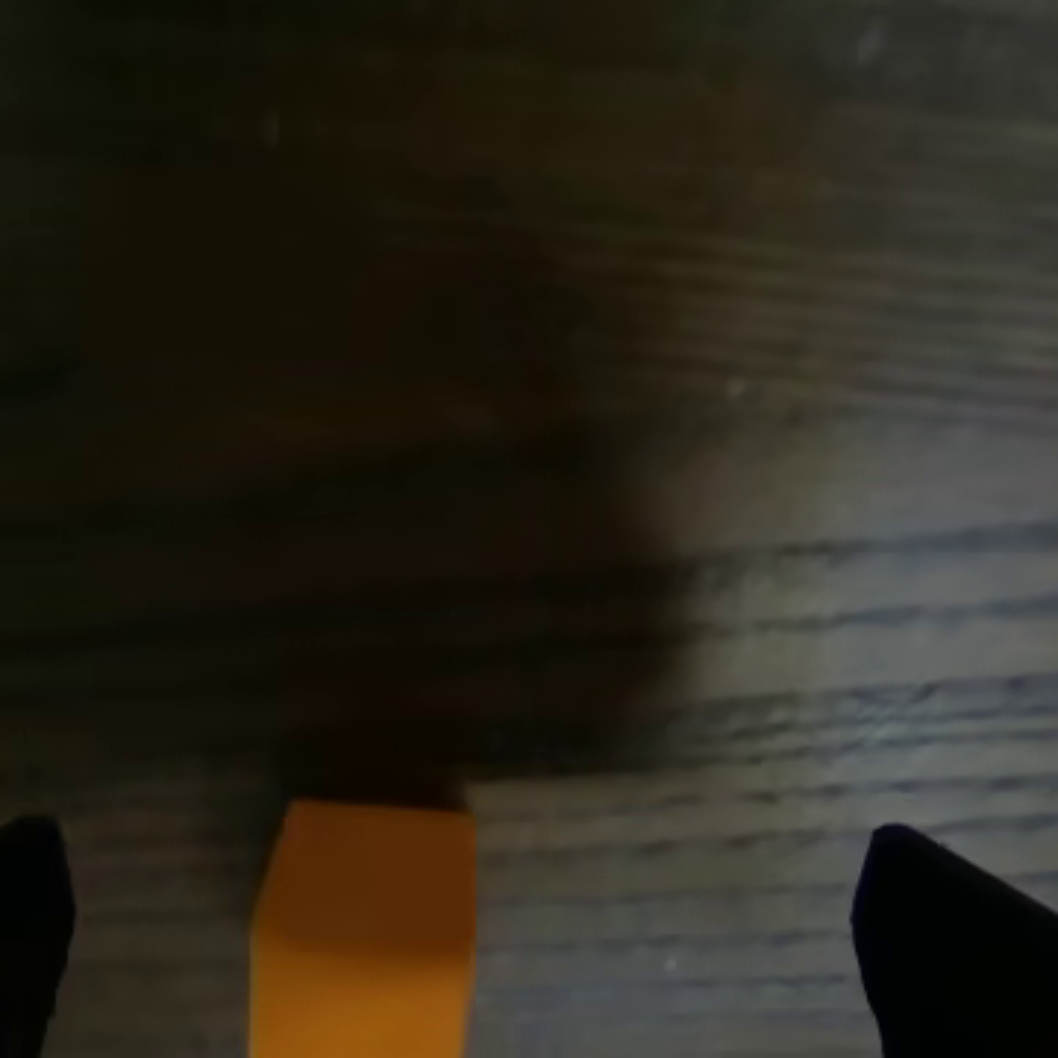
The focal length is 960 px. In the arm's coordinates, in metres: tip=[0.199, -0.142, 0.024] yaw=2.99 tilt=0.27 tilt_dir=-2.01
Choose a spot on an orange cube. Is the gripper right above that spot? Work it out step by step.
Orange cube: at (368, 927)
Going straight down, the gripper lands at: (447, 736)
Offset right in the image ≈ -0.010 m
Offset up in the image ≈ -0.011 m
Image right, in the arm's axes = (cos(yaw), sin(yaw)) = (cos(2.99), sin(2.99)) = (-0.989, 0.151)
Image up, in the arm's axes = (-sin(yaw), cos(yaw)) = (-0.151, -0.989)
Move = offset right * image right + offset up * image up = -0.010 * (-0.989, 0.151) + (-0.011) * (-0.151, -0.989) = (0.012, 0.009) m
Goal = tip + move = (0.199, -0.142) + (0.012, 0.009) = (0.211, -0.133) m
Length of the move = sqrt(0.012^2 + 0.009^2) = 0.015 m
Lined up (within 0.02 m)? 0.015 < 0.02, so yes
